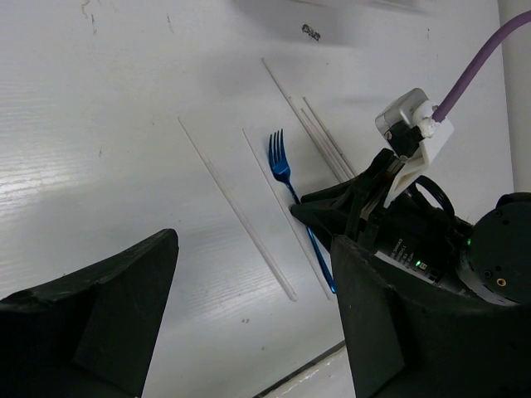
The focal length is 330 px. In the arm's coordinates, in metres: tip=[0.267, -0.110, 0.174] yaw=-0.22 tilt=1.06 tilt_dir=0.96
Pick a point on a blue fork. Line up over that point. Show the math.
Blue fork: pixel (279, 166)
Spot straight below the gripper: (154, 228)
Gap right in the picture ≈ 0.132 m
Gap up in the picture ≈ 0.066 m
Picture right, in the arm's axes = (cos(yaw), sin(yaw)) = (cos(-0.22), sin(-0.22)) = (0.976, -0.218)
Picture up, in the arm's axes = (-sin(yaw), cos(yaw)) = (0.218, 0.976)
Move = gap right * picture right + gap up * picture up = 0.132 * (0.976, -0.218) + 0.066 * (0.218, 0.976) = (0.143, 0.036) m
New position = tip + move = (0.267, -0.110) + (0.143, 0.036) = (0.410, -0.074) m
Distance to move = sqrt(0.143^2 + 0.036^2) = 0.147 m
Lined up already (within 0.02 m)? 0.147 >= 0.02, so no
